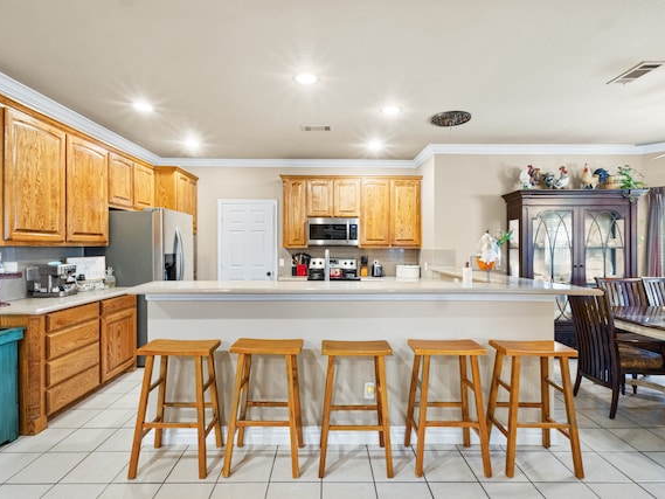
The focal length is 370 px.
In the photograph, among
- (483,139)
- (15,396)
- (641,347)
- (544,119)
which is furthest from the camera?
(483,139)

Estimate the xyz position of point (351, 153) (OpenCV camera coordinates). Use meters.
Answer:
(0.25, -1.29, 4.96)

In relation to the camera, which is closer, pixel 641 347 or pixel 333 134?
pixel 641 347

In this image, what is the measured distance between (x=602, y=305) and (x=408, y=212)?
271 cm

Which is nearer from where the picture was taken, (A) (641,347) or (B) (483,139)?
(A) (641,347)

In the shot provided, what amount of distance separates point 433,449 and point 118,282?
346 centimetres

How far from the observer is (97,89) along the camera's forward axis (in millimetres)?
2965

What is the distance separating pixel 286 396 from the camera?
8.21 feet

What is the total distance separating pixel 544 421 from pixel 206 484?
83.4 inches

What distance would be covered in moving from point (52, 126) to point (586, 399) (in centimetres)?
508

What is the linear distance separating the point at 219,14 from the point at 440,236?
11.5 feet

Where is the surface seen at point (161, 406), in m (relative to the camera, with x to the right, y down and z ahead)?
(-1.09, 1.00, 2.36)

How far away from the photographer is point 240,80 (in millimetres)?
2813

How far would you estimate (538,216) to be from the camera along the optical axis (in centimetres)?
432

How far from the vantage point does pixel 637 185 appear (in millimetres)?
4369

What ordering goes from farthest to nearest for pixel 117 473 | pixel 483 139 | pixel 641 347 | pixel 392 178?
pixel 392 178
pixel 483 139
pixel 641 347
pixel 117 473

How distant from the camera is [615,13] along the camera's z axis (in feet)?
6.72

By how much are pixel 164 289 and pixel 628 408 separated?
3.71 meters

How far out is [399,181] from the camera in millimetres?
5168

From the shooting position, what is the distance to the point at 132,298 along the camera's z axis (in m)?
3.84

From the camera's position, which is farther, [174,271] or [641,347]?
[174,271]

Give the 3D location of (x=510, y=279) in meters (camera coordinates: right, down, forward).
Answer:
(1.37, 0.23, 2.86)

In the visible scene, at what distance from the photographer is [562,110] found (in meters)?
3.48
